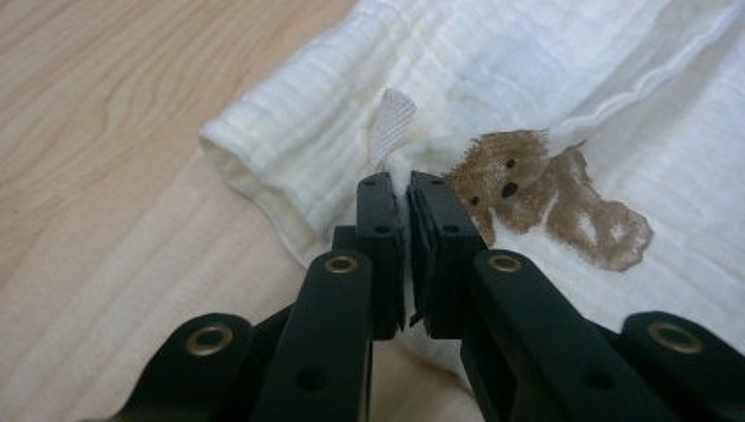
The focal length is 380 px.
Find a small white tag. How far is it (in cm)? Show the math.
Position in the image: (392, 123)
Edge pixels: (369, 162), (403, 95)
Apparent size = √((403 - 369)² + (162 - 95)²) = 75 px
Actual size ≈ 2.4 cm
Distance from the camera = focal length × actual size / apparent size = 380 × 2.4 / 75 = 12.2 cm
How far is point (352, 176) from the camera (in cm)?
11.1
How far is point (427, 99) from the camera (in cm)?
12.3
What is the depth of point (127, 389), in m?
0.100
